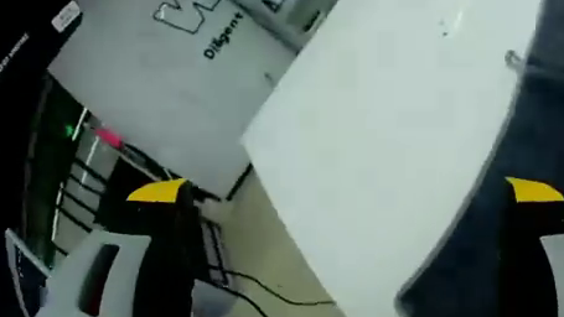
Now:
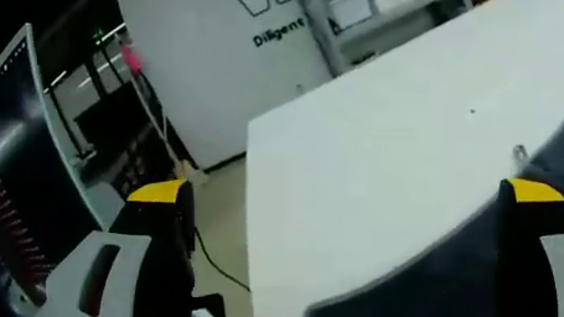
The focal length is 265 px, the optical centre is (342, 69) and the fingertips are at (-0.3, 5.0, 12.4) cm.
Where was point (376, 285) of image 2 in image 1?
[444, 243]
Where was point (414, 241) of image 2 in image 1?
[456, 184]
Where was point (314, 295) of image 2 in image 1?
[396, 283]
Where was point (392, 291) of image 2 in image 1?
[461, 242]
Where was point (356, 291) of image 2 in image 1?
[430, 257]
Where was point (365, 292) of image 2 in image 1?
[437, 255]
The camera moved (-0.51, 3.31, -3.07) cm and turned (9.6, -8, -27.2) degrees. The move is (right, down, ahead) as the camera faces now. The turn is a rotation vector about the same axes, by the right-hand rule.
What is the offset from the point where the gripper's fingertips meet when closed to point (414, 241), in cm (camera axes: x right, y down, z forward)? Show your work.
Match in image 1: (456, 184)
Lens distortion: too large to triangulate
Depth ≈ 27.0 cm
Right of the camera ≈ 9.0 cm
Down from the camera ≈ 21.5 cm
From the fingertips = (right, down, depth) - fingertips = (9.0, 21.5, 27.0) - (-0.3, 5.0, 12.4) = (9.3, 16.5, 14.6) cm
Is that point where the fingertips would close? no
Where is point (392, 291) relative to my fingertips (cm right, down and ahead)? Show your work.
Match in image 1: (461, 242)
Lens distortion: significant, but it mostly cancels in the depth
With the camera's turn undone = (461, 242) rotated by (-9.6, 8, 27.2) degrees = (403, 382)
Parallax in y = 382 - 291 = 91 px
Pixels from centre = 382 - 69 = 313 px
Depth = (focal length * move down - pixels from centre * move ahead) / parallax = (265 * 3.31 - 313 * (-3.07)) / 91 = (877.15 - (-960.91)) / 91 = 1838.06 / 91 = 20.2 cm
Right of the camera ≈ 5.3 cm
Down from the camera ≈ 23.6 cm
From the fingertips = (right, down, depth) - fingertips = (5.3, 23.6, 20.2) - (-0.3, 5.0, 12.4) = (5.6, 18.6, 7.8) cm
Is that point where the fingertips would close? no
